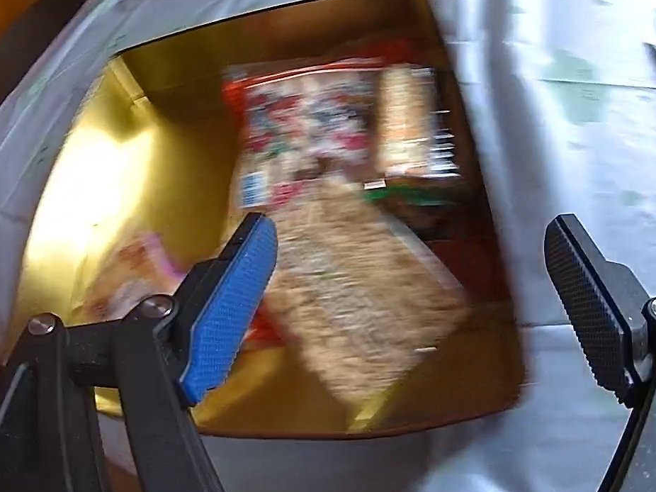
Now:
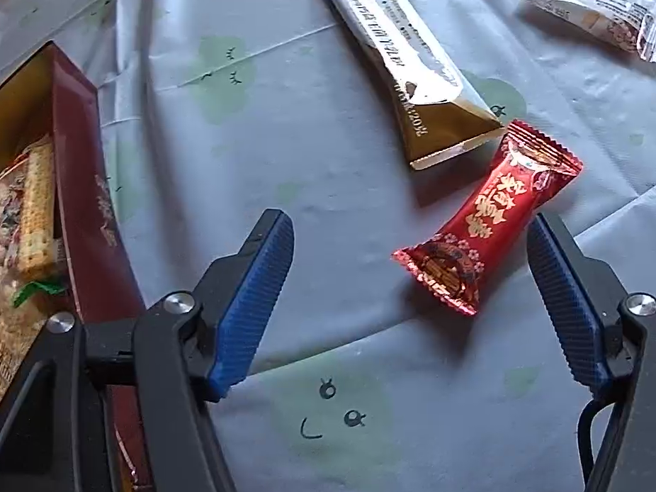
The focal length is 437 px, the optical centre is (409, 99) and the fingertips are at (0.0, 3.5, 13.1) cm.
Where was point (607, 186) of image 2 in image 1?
out of view
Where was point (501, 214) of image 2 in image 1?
out of view
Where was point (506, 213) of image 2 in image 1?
out of view
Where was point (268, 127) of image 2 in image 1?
[618, 145]
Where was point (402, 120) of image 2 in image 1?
out of view
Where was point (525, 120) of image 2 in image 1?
out of view
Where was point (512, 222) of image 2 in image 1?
out of view
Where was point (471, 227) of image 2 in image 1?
out of view
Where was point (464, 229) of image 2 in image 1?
out of view
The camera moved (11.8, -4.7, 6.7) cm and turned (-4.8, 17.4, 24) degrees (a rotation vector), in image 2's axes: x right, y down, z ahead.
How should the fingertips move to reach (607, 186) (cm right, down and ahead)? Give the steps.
Match in image 1: out of view, so can't triangulate
Depth by eye ≈ 17.1 cm
Right of the camera ≈ 8.5 cm
Down from the camera ≈ 3.7 cm
Offset = (right, down, depth) - fingertips = (8.5, 3.7, 17.1) - (0.0, 3.5, 13.1) = (8.5, 0.2, 4.0) cm
Would the fingertips close on that exact spot? no
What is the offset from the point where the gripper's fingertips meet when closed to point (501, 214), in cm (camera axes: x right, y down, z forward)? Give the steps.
Match in image 1: out of view, so can't triangulate
Depth by eye ≈ 15.3 cm
Right of the camera ≈ 3.4 cm
Down from the camera ≈ 4.2 cm
Offset = (right, down, depth) - fingertips = (3.4, 4.2, 15.3) - (0.0, 3.5, 13.1) = (3.4, 0.7, 2.2) cm
Would the fingertips close on that exact spot? no
